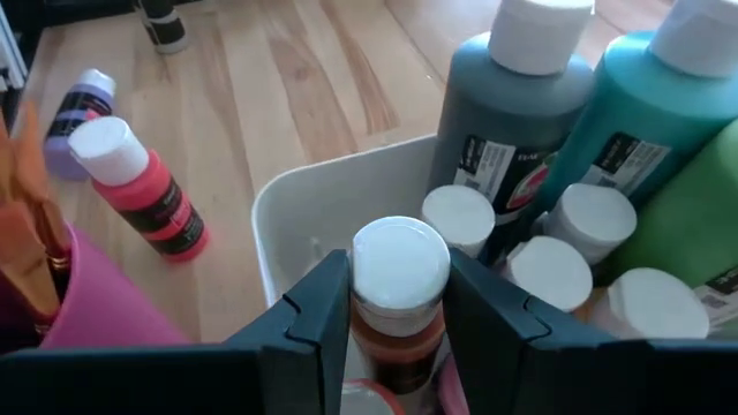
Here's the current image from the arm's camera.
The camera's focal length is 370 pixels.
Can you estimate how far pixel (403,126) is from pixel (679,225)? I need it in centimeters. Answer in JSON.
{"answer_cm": 22}
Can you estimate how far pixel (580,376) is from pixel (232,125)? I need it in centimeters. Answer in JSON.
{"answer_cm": 32}
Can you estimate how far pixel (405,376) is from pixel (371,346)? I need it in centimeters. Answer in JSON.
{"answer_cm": 3}
